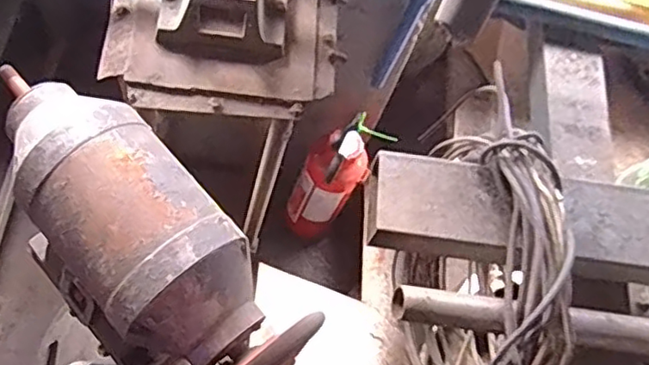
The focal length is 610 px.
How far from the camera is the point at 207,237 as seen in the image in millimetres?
434

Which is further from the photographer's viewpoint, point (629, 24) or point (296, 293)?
point (296, 293)

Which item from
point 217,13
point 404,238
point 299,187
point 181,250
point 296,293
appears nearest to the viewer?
point 181,250

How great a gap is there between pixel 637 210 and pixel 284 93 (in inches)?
17.73

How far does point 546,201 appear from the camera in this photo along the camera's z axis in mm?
689

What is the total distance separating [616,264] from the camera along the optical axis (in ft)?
2.389

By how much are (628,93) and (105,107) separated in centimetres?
150.6

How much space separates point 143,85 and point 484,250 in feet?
1.620

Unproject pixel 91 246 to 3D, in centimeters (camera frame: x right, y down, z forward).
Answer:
(-17.0, 4.6, 42.3)

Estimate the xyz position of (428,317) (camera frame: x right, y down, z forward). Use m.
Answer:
(0.106, 0.144, 0.665)

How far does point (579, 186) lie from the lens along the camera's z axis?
753mm

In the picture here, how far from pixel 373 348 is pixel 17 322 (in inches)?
34.49

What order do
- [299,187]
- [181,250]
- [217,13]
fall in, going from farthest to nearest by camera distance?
[299,187] > [217,13] > [181,250]

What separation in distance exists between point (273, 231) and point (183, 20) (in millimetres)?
929

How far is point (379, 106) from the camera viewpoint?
4.505 ft

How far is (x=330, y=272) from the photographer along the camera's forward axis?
160.7 cm

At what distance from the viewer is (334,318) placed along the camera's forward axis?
139.5 centimetres

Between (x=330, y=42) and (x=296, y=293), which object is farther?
(x=296, y=293)

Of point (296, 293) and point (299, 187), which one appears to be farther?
point (299, 187)

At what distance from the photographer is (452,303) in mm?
665

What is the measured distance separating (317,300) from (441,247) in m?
0.699

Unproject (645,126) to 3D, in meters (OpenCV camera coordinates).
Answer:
(0.733, -0.119, 1.623)

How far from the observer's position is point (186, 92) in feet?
2.815
